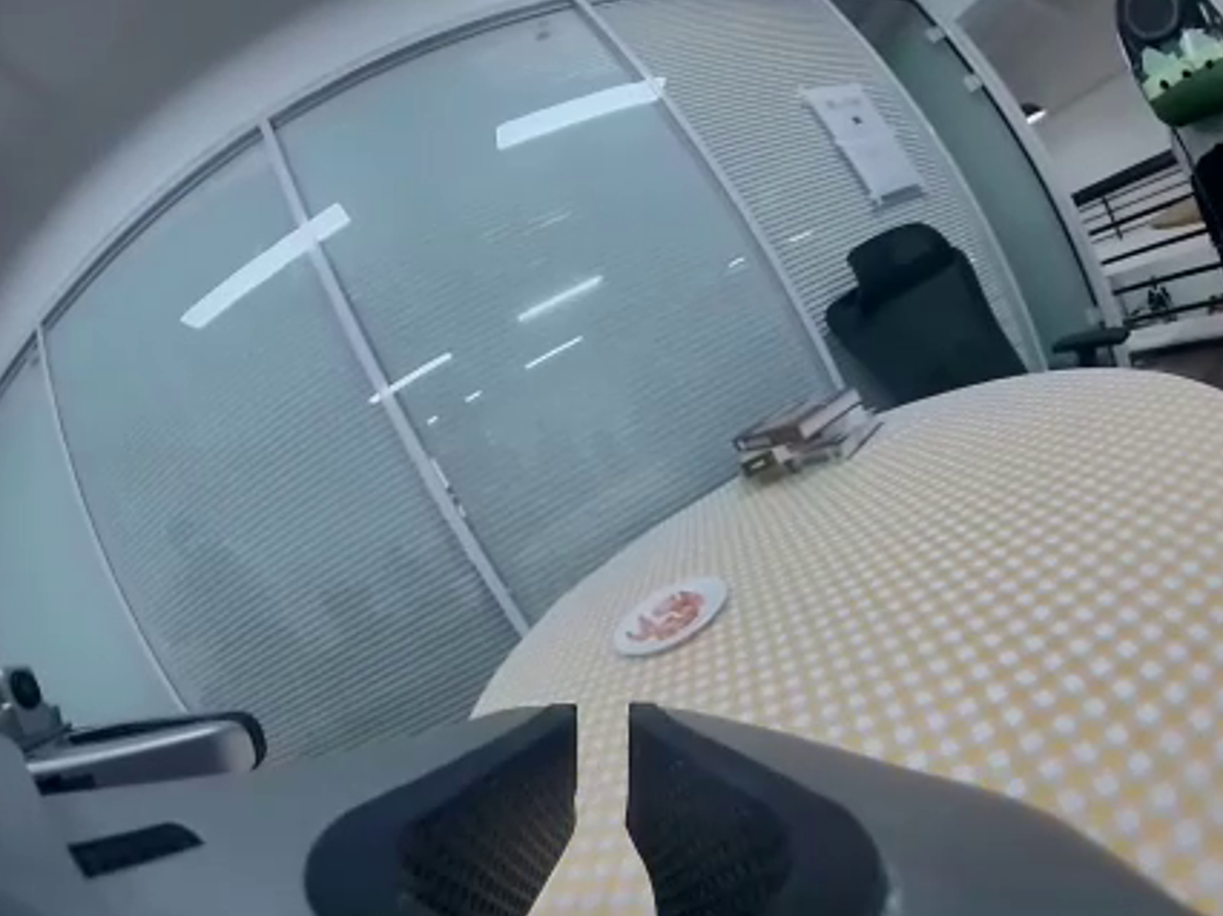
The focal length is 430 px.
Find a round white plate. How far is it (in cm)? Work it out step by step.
Location: (676, 613)
Opposite edges: (618, 651), (723, 581)
Size in pixels = √((723 - 618)² + (651 - 581)²) = 126 px
Actual size ≈ 15.2 cm
Depth = focal length × actual size / size in pixels = 430 × 15.2 / 126 = 51.9 cm
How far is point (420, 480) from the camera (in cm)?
101.8
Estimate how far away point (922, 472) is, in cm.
47.4
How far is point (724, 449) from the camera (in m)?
1.113
